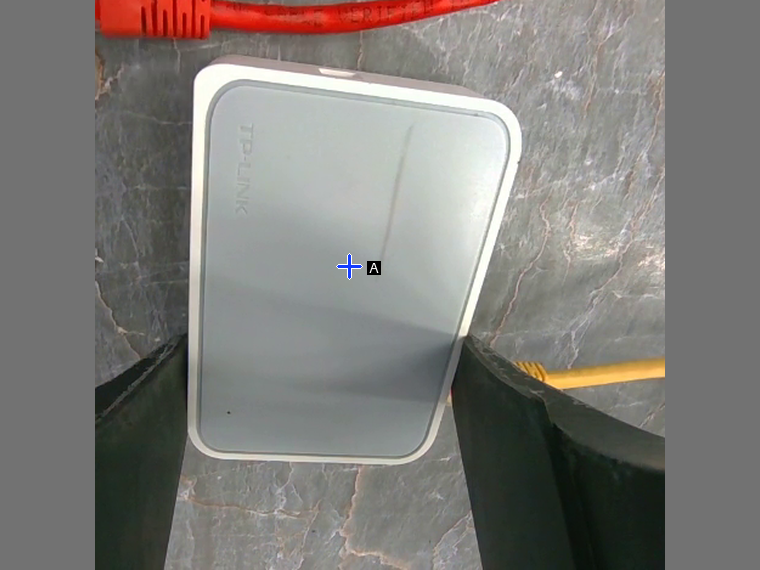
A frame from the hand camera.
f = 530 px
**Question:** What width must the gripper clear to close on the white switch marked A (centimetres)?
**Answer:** 6.9 centimetres

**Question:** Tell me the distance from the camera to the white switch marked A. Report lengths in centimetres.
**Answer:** 12.2 centimetres

